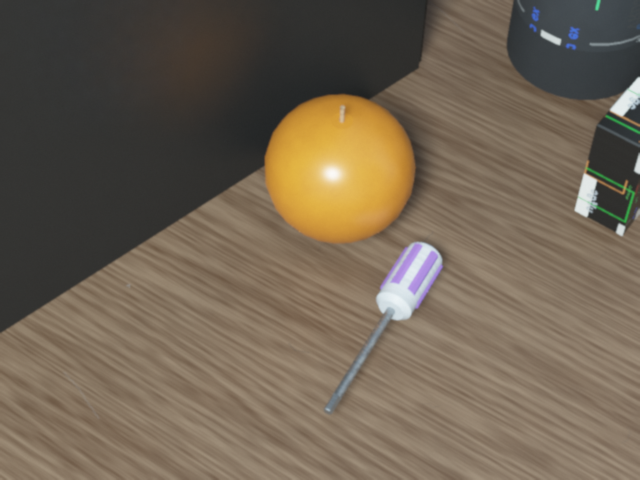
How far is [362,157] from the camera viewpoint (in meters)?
0.72

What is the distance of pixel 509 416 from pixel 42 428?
0.23 meters

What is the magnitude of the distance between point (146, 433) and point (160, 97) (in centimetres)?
16.8

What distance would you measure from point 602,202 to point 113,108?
0.28m

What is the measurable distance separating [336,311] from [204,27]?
0.546ft

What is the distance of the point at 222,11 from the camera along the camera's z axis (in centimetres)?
69.8

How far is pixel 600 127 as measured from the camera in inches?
29.15

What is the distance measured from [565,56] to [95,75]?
302 millimetres

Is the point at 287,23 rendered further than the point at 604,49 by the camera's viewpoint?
No

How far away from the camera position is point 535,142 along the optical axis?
82.9cm

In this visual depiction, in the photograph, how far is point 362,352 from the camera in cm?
71.7

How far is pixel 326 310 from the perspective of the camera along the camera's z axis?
0.75m

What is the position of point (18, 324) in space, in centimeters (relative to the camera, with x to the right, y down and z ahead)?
(-15.8, 4.4, 73.9)

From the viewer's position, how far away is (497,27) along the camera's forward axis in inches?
35.07

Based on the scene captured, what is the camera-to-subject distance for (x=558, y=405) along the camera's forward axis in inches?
28.15

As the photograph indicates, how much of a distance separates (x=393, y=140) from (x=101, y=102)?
0.514 feet

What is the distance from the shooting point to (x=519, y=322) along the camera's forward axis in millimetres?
747

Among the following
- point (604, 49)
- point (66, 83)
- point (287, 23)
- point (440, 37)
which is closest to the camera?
point (66, 83)

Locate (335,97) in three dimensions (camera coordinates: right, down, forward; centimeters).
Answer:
(0.8, -7.6, 75.1)

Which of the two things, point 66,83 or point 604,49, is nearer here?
point 66,83

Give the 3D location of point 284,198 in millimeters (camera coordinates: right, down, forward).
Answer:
(-19, -22, 740)

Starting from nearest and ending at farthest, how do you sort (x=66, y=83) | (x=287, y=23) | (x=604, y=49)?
(x=66, y=83) → (x=287, y=23) → (x=604, y=49)

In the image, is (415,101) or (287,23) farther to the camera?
(415,101)
